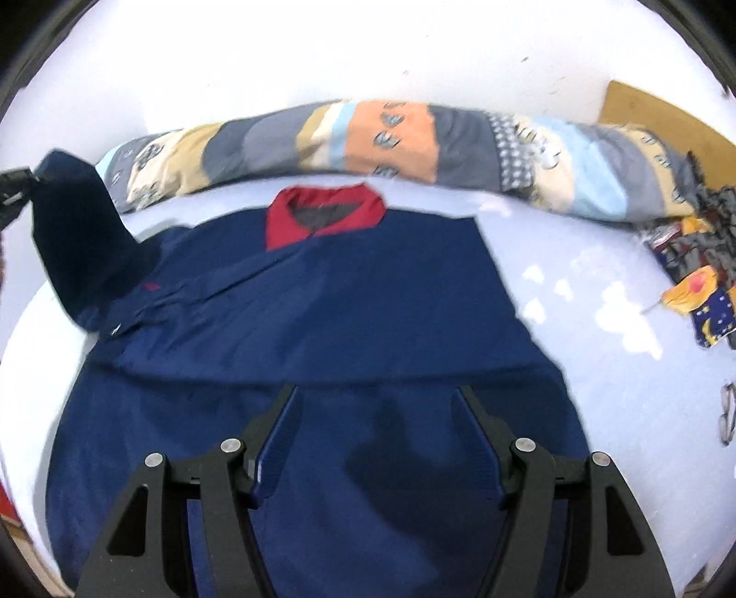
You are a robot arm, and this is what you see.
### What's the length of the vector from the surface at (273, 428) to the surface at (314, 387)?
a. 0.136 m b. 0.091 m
a

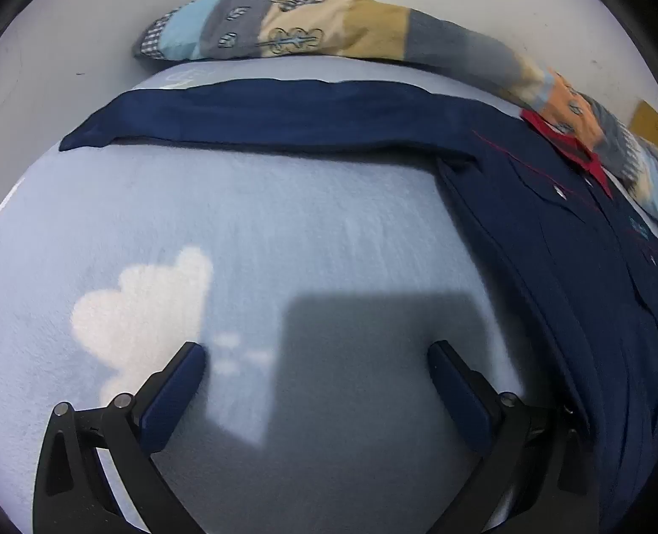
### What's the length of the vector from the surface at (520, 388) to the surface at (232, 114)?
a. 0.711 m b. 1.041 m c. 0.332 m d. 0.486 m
c

